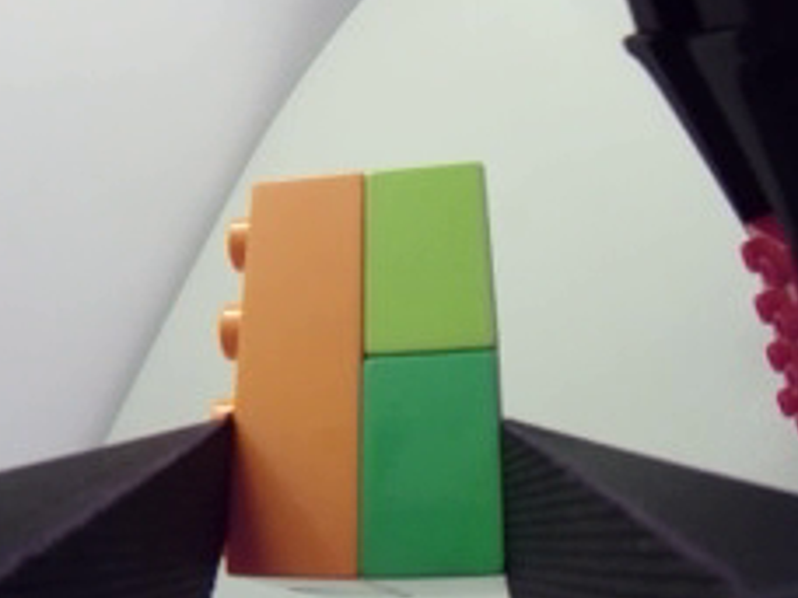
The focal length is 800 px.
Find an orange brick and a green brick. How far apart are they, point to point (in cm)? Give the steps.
Orange brick: at (295, 250), depth ≈ 11.6 cm
Green brick: at (428, 264), depth ≈ 11.2 cm
Gap in the image plane ≈ 1.9 cm
Depth gap = 11.6 − 11.2 = 0.4 cm
Straight-line distance = √(gap in the image plane² + depth gap²) = √(1.9² + 0.4²) = 1.9 cm
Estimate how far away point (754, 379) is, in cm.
26.4
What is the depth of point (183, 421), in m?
0.587
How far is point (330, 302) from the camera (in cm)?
11.2
